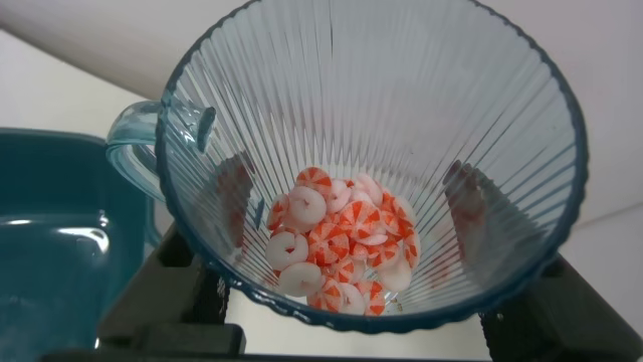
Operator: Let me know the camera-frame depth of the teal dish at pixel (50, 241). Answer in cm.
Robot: Estimated at 28.2 cm.
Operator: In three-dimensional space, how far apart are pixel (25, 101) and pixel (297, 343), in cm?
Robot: The distance is about 37.4 cm.
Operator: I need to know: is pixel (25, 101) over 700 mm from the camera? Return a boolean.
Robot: false
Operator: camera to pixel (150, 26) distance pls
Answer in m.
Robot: It's roughly 0.354 m from the lens.
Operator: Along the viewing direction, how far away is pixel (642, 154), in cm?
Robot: Around 34.2 cm.
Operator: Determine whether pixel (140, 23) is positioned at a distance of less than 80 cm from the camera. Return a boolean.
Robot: true
